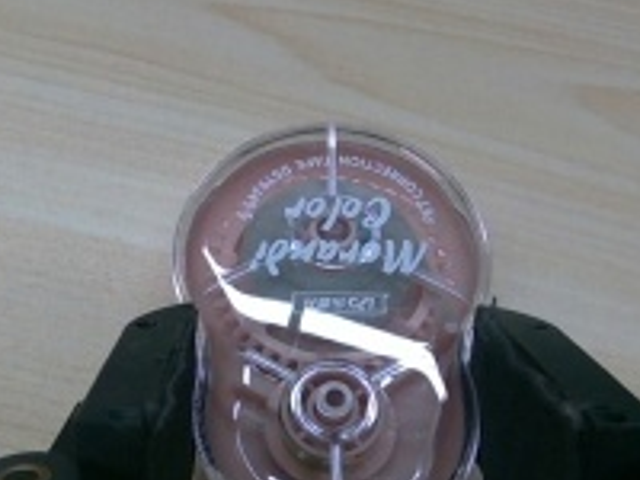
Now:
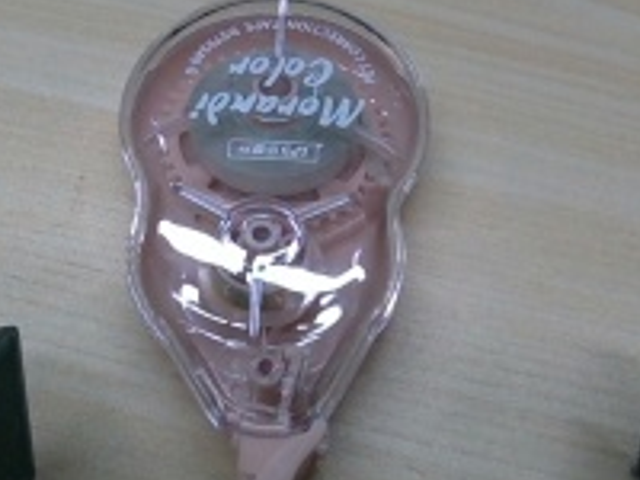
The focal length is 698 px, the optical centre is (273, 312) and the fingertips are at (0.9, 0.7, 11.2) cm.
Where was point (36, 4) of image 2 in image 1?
[81, 133]
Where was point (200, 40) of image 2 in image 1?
[251, 179]
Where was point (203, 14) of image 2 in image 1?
[252, 148]
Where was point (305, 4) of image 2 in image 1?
[356, 137]
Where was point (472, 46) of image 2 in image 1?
[511, 179]
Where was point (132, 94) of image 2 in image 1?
[186, 238]
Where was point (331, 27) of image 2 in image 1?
[384, 161]
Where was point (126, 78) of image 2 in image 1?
[179, 218]
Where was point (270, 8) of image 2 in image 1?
[320, 142]
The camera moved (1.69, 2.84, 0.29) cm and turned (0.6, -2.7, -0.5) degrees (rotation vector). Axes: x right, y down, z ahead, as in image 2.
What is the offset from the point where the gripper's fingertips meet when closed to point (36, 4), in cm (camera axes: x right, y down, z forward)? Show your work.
Same point in image 1: (81, 133)
Lens distortion: small
With the camera's turn undone = (81, 133) rotated by (-0.6, 2.7, 0.5) degrees = (118, 141)
Disparity in y = 141 − 4 = 137 px
Pixels from centre = 141 − 312 = -171 px
Depth = (focal length × move down − pixels from centre × move ahead) / disparity = (698 × 2.84 − (-171) × 0.29) / 137 = (1982.32 − (-49.59)) / 137 = 2031.91 / 137 = 14.8 cm
Right of the camera = (x − centre x) × depth / focal length = (36 − 273) × 14.8 / 698 = -5.0 cm
Down from the camera = (y − centre y) × depth / focal length = (4 − 312) × 14.8 / 698 = -6.5 cm
From the fingertips = (right, down, depth) − fingertips = (-5.0, -6.5, 14.8) − (0.9, 0.7, 11.2) = (-5.9, -7.2, 3.6) cm
If I closed now, would that point be between the fingertips? no
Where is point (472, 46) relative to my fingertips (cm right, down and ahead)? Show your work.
Same point in image 1: (511, 179)
Lens distortion: small
With the camera's turn undone = (511, 179) rotated by (-0.6, 2.7, 0.5) degrees = (549, 187)
Disparity in y = 187 − 46 = 141 px
Pixels from centre = 187 − 312 = -125 px
Depth = (focal length × move down − pixels from centre × move ahead) / disparity = (698 × 2.84 − (-125) × 0.29) / 141 = (1982.32 − (-36.25)) / 141 = 2018.57 / 141 = 14.3 cm
Right of the camera = (x − centre x) × depth / focal length = (472 − 273) × 14.3 / 698 = 4.1 cm
Down from the camera = (y − centre y) × depth / focal length = (46 − 312) × 14.3 / 698 = -5.4 cm
From the fingertips = (right, down, depth) − fingertips = (4.1, -5.4, 14.3) − (0.9, 0.7, 11.2) = (3.2, -6.1, 3.1) cm
If I closed now, would that point be between the fingertips? no
